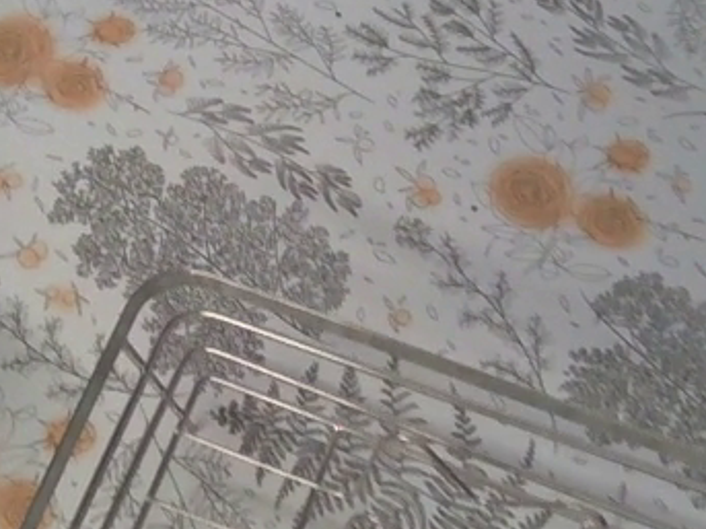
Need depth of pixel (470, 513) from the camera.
approximately 388 mm
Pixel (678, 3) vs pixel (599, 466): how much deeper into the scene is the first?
approximately 105 mm
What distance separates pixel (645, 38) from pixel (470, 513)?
approximately 272 mm
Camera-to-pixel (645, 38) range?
approximately 497 mm
